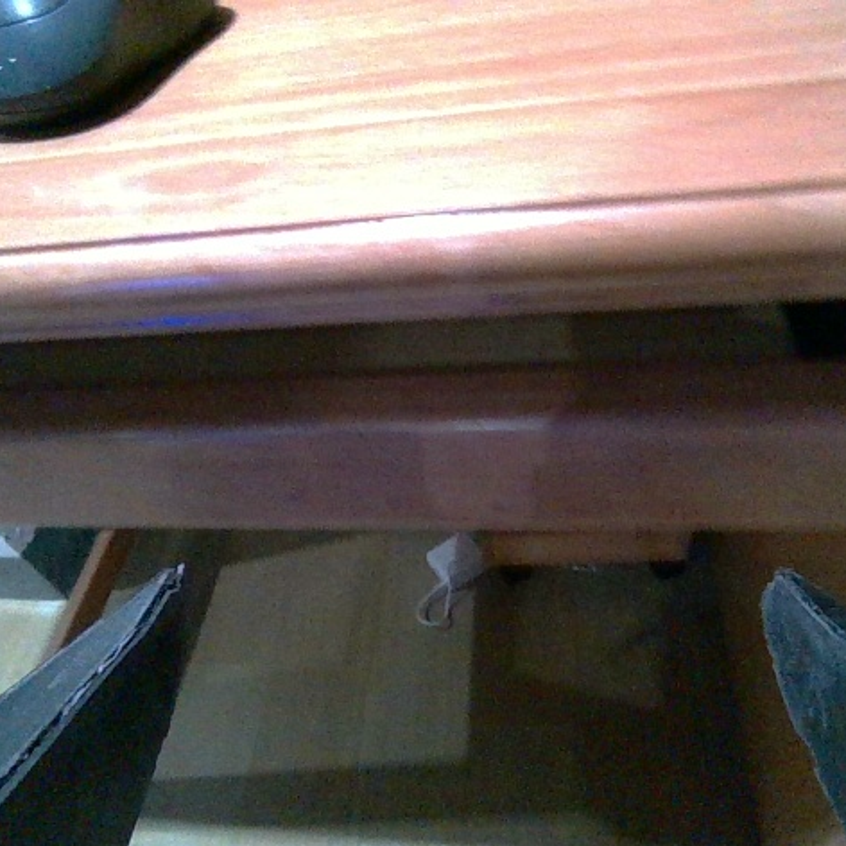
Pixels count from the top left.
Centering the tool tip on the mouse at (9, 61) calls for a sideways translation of 4 inches to the left.
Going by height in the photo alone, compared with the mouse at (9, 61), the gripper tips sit lower.
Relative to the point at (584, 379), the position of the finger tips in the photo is lower.
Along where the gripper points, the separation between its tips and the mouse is 5 inches.
